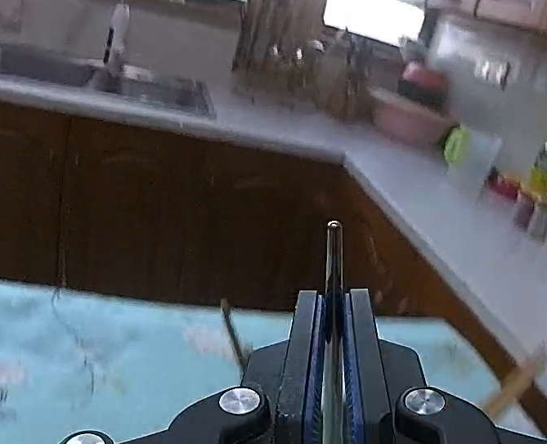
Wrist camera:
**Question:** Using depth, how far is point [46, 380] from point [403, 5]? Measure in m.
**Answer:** ~1.90 meters

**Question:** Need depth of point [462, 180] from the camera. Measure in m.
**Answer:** ~1.28 meters

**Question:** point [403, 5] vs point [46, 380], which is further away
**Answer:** point [403, 5]

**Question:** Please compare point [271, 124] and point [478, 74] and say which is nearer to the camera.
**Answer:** point [271, 124]

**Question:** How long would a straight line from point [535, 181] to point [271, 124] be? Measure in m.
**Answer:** ~0.73 meters

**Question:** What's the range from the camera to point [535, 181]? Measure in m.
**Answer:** ~1.20 meters

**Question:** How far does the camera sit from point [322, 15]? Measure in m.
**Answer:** ~1.54 meters

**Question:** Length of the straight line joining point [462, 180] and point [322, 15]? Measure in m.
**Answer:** ~0.71 meters

